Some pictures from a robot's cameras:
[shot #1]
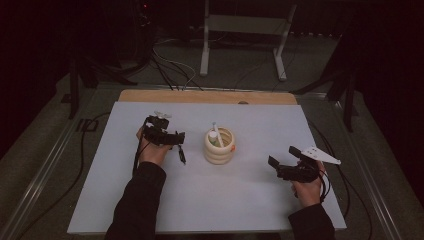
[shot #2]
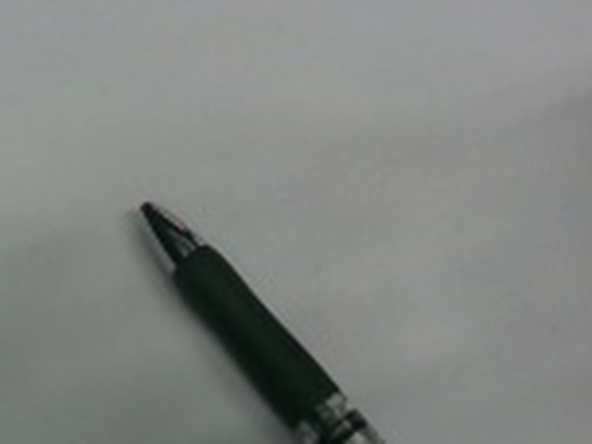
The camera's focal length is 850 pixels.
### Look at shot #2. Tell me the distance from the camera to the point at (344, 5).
8.4 inches.

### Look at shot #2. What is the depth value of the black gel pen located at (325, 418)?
6.2 inches.

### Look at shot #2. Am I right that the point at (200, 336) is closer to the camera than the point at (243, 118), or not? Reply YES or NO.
YES.

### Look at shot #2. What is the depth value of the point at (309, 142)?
7.6 inches.

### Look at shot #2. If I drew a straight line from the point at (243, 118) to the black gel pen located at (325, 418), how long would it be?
2.8 inches.

